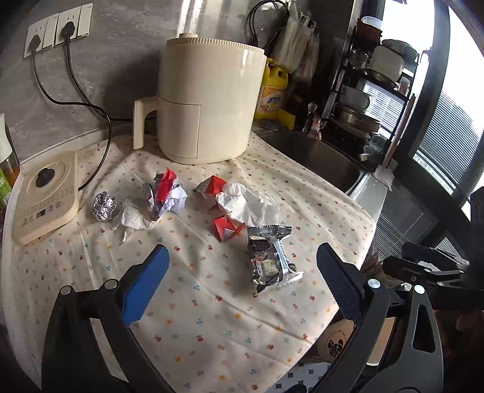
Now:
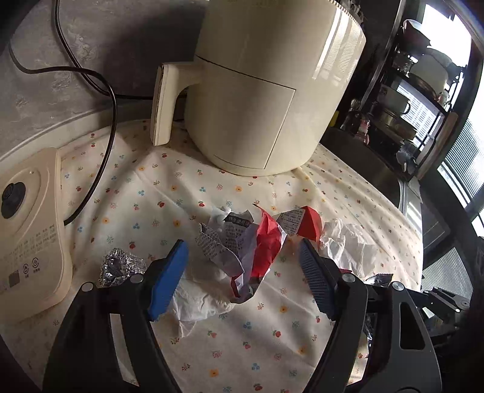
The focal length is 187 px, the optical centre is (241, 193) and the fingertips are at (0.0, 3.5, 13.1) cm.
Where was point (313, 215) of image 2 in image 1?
[217, 180]
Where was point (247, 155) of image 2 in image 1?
[182, 150]
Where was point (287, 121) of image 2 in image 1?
[203, 125]
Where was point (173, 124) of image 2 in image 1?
[146, 136]
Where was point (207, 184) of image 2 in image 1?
[160, 168]
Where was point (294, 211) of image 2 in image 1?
[207, 180]
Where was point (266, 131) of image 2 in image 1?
[190, 133]
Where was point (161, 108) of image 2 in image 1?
[135, 126]
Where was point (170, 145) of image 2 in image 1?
[144, 149]
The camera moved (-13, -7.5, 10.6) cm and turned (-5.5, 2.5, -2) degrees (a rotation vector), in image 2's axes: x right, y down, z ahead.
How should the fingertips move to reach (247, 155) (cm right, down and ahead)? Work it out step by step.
In image 1: (182, 150)
Lens distortion: too large to triangulate
Depth by eye ~ 21.8 cm
Right of the camera = (x - centre x) * depth / focal length = (247 - 241) * 21.8 / 187 = 0.7 cm
Down from the camera = (y - centre y) * depth / focal length = (155 - 193) * 21.8 / 187 = -4.4 cm
From the fingertips = (right, down, depth) - fingertips = (0.7, -4.4, 21.8) - (0.0, 3.5, 13.1) = (0.7, -7.9, 8.7) cm
Would closing now pinch that exact spot? no
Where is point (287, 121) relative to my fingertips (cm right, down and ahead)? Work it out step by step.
In image 1: (203, 125)
Lens distortion: too large to triangulate
Depth by eye ~ 19.1 cm
Right of the camera ~ 5.0 cm
Down from the camera ~ -7.9 cm
From the fingertips = (right, down, depth) - fingertips = (5.0, -7.9, 19.1) - (0.0, 3.5, 13.1) = (5.0, -11.4, 6.0) cm
Would closing now pinch that exact spot? no
